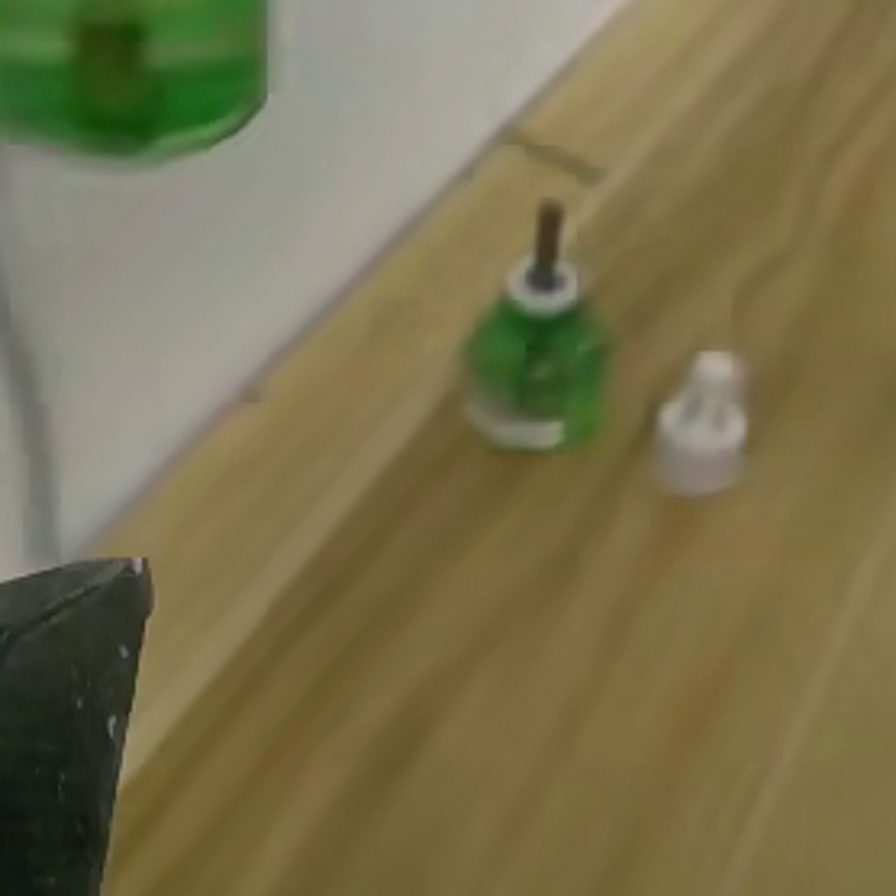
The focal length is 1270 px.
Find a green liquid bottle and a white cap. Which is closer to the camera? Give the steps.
Green liquid bottle: pixel (120, 14), depth ≈ 16.9 cm
White cap: pixel (707, 423), depth ≈ 36.7 cm
Compare the depths: 16.9 < 36.7
Closer: green liquid bottle
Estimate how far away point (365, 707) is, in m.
0.323
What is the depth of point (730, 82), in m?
0.522
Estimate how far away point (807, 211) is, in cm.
46.6
